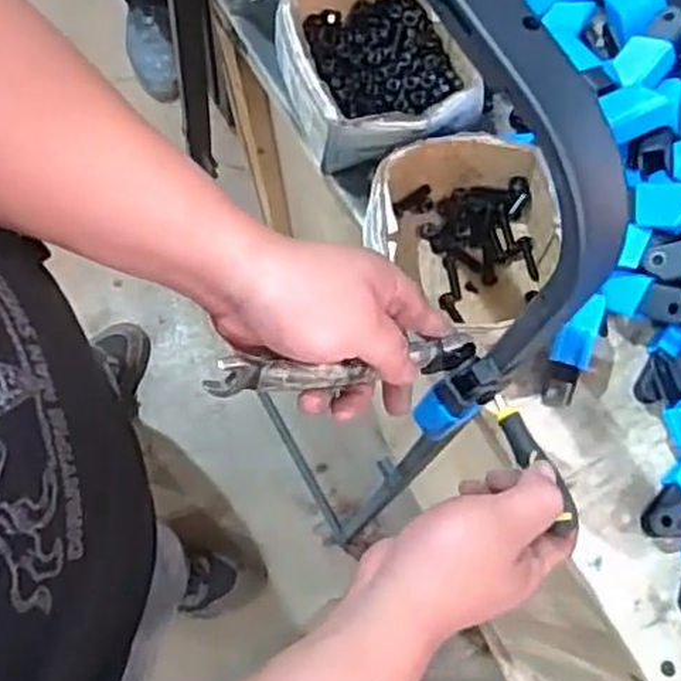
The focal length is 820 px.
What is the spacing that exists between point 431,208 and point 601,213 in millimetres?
283

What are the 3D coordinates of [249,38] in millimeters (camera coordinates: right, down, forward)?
(-83, -276, 744)

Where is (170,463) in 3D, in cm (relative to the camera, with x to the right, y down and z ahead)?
(-28.8, 20.9, 139.4)

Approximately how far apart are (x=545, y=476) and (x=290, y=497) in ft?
3.14

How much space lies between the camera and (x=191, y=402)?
142.3 cm

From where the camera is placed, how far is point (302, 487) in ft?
4.52

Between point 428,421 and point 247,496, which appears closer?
point 428,421

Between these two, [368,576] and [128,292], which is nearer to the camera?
[368,576]

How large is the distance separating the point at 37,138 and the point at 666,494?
486 millimetres

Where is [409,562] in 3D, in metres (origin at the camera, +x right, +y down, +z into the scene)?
(0.035, 0.114, 0.421)

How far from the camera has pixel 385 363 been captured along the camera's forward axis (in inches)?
17.42

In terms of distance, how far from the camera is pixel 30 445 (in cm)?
32.7

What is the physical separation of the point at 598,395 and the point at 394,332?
0.28 meters

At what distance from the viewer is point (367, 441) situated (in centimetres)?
138.2

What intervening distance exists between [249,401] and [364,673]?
1.04 m

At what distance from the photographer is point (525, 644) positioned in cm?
110.0

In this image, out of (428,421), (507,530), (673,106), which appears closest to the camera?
(507,530)

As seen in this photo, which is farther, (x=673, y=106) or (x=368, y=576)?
(x=673, y=106)

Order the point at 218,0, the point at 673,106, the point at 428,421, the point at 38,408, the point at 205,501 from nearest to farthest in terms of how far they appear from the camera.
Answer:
the point at 38,408 → the point at 428,421 → the point at 673,106 → the point at 218,0 → the point at 205,501

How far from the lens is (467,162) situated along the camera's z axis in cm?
64.0

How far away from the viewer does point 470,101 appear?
63.5 cm

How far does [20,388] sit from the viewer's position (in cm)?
33.5

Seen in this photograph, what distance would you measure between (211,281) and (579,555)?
0.37m
